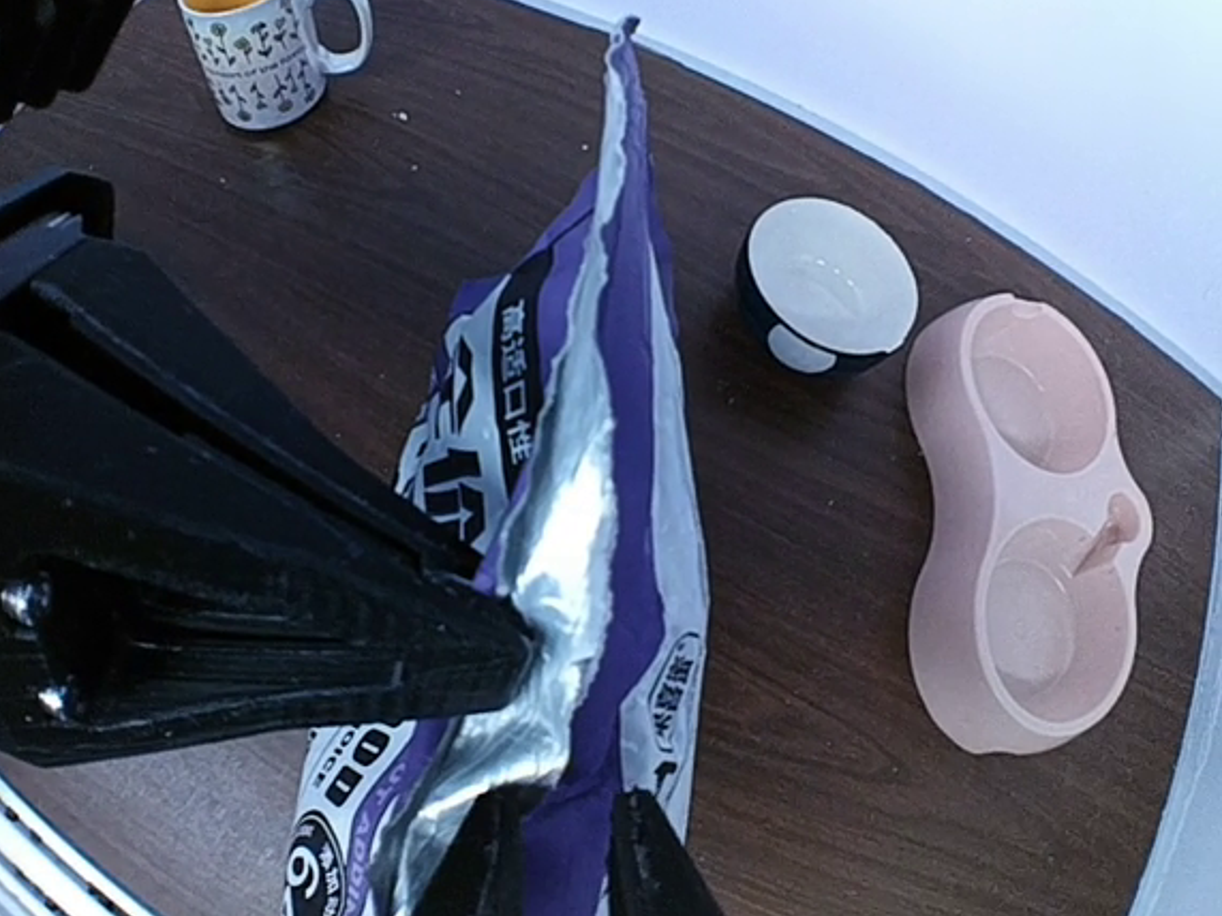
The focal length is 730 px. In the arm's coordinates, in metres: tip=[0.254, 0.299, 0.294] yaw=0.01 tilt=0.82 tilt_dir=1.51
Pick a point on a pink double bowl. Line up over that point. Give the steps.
Pink double bowl: pixel (1021, 613)
Going straight down, the gripper lands at: (566, 820)
Error right in the image ≈ 0.309 m
Error up in the image ≈ 0.057 m
Image right, in the arm's axes = (cos(yaw), sin(yaw)) = (cos(0.01), sin(0.01)) = (1.000, 0.010)
Image up, in the arm's axes = (-sin(yaw), cos(yaw)) = (-0.010, 1.000)
Move = error right × image right + error up × image up = 0.309 × (1.000, 0.010) + 0.057 × (-0.010, 1.000) = (0.308, 0.060) m
Target = tip + move = (0.254, 0.299) + (0.308, 0.060) = (0.562, 0.359) m
Distance to move = √(0.308² + 0.060²) = 0.314 m
Already lined up (within 0.02 m)? 0.314 ≥ 0.02, so no
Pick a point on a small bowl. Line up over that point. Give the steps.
Small bowl: pixel (827, 281)
Going straight down, the gripper lands at: (566, 820)
Error right in the image ≈ 0.192 m
Error up in the image ≈ 0.277 m
Image right, in the arm's axes = (cos(yaw), sin(yaw)) = (cos(0.01), sin(0.01)) = (1.000, 0.010)
Image up, in the arm's axes = (-sin(yaw), cos(yaw)) = (-0.010, 1.000)
Move = error right × image right + error up × image up = 0.192 × (1.000, 0.010) + 0.277 × (-0.010, 1.000) = (0.189, 0.279) m
Target = tip + move = (0.254, 0.299) + (0.189, 0.279) = (0.443, 0.578) m
Distance to move = √(0.189² + 0.279²) = 0.337 m
Already lined up (within 0.02 m)? 0.337 ≥ 0.02, so no
